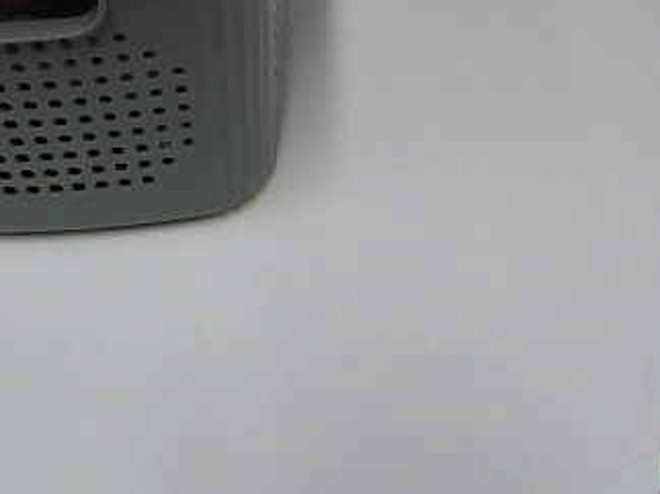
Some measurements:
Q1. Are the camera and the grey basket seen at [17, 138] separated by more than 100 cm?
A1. No

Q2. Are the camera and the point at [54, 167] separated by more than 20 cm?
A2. Yes

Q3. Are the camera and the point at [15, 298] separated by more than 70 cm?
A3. No

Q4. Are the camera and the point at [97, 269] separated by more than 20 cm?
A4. Yes

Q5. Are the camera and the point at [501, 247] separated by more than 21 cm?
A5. Yes

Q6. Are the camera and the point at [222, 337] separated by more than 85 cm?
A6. No

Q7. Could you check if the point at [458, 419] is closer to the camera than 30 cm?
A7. No

